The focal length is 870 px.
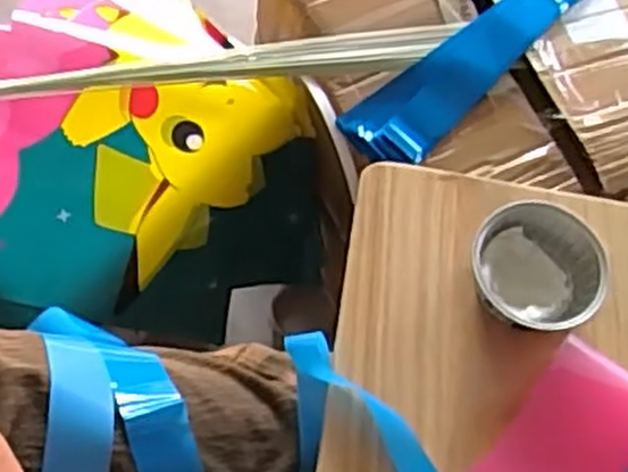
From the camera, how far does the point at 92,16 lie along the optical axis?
0.96 m

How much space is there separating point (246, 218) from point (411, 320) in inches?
16.62

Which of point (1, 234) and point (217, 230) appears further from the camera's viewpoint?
point (217, 230)

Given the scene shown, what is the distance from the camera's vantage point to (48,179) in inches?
34.04

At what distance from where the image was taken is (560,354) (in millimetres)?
549

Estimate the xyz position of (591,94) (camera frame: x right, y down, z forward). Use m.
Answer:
(0.269, -0.137, 0.877)

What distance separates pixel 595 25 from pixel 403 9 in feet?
0.65

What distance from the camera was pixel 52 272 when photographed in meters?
0.81

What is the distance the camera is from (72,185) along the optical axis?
863mm

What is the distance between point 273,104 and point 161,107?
117 millimetres

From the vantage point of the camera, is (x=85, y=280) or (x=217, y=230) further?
(x=217, y=230)

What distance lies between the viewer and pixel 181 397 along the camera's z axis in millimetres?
554

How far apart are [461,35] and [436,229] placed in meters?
0.35

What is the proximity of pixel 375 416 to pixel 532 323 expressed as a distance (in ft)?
0.38

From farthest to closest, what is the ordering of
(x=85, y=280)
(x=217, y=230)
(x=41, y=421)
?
(x=217, y=230) > (x=85, y=280) > (x=41, y=421)

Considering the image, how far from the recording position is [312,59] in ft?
2.75

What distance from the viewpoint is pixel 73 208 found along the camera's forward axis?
0.85 meters

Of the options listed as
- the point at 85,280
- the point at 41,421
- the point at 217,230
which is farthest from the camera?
the point at 217,230

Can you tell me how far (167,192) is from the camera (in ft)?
2.82

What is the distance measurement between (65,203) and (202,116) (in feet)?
0.55

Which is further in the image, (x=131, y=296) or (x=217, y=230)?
(x=217, y=230)

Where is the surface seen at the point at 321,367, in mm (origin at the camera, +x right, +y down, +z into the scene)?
(5, 82, 540)

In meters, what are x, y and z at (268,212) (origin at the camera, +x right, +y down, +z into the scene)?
(-0.051, -0.026, 0.971)
